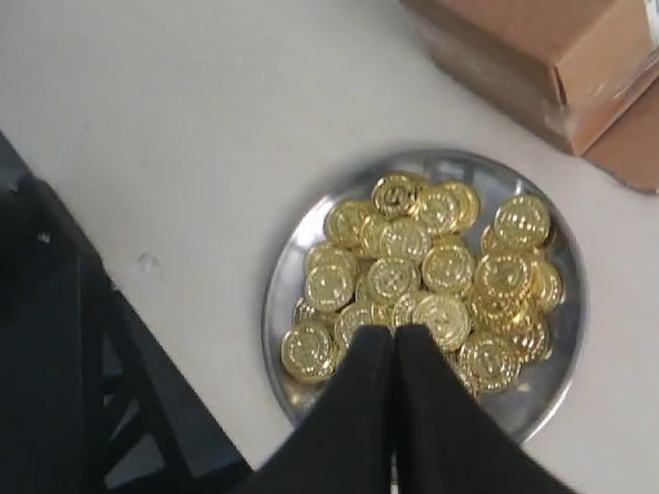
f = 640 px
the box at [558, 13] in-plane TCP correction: 8.8 cm to the right, then 4.7 cm up
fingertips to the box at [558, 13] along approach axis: 23.0 cm
